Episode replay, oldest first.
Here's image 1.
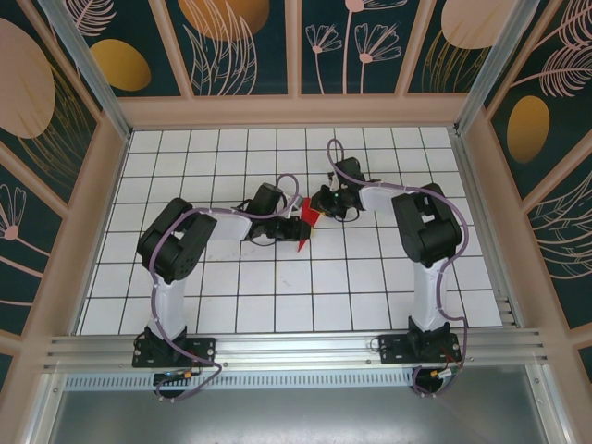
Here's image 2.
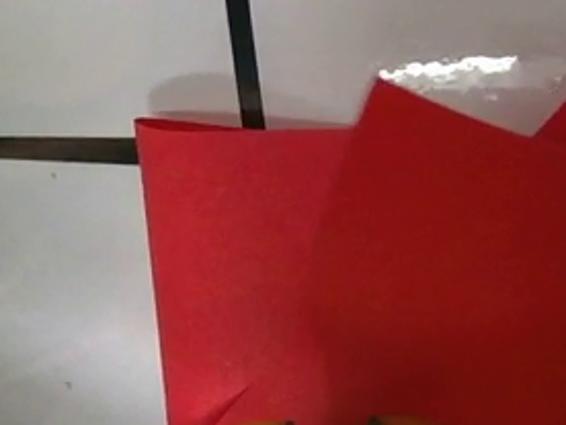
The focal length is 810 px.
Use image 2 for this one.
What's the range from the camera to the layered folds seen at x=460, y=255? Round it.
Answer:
8 centimeters
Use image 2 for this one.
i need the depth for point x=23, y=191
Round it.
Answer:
14 centimeters
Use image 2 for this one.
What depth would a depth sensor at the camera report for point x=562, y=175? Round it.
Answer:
7 centimeters
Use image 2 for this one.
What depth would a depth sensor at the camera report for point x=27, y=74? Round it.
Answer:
13 centimeters
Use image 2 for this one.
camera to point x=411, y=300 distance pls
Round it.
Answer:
9 centimeters
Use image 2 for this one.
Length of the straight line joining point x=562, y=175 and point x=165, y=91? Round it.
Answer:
6 centimeters
